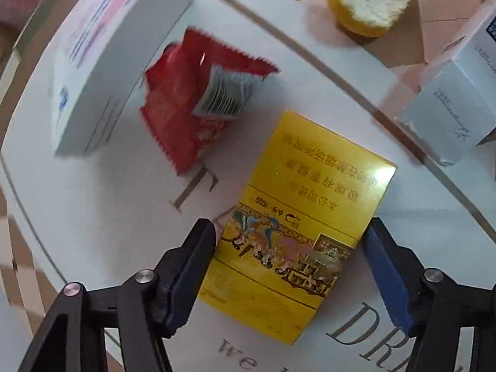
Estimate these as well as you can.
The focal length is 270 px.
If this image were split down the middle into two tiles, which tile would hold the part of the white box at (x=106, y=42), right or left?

left

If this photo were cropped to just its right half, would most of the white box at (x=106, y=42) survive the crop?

no

